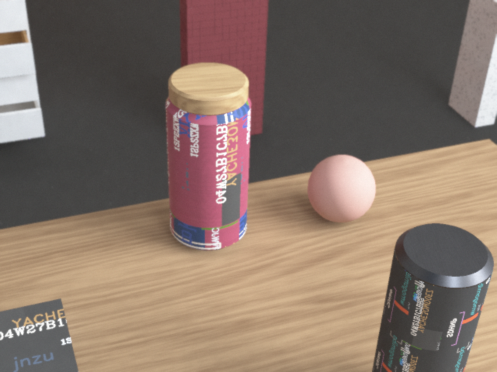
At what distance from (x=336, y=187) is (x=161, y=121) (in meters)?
1.94

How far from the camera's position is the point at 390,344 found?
17.20 inches

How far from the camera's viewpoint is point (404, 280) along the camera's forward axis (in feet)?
1.34

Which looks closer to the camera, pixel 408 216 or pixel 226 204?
pixel 226 204

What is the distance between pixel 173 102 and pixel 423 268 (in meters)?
0.23

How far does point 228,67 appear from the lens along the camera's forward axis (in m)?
0.57

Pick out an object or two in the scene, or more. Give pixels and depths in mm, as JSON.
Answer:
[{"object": "jar", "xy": [208, 154], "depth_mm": 553}]

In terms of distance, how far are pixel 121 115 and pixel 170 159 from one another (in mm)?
2000

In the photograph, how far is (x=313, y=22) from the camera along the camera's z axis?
322.4 centimetres

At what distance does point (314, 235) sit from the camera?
0.63 meters

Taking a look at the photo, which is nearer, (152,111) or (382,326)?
(382,326)

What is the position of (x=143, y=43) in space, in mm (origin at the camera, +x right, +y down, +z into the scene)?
(-414, -563, 3002)

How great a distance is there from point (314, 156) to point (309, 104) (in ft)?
1.10

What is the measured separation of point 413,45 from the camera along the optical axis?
3062 millimetres

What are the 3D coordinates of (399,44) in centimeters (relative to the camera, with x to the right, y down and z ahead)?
(60.6, -56.9, 306.4)

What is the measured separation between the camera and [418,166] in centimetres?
72.4

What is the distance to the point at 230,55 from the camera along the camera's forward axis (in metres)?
2.26
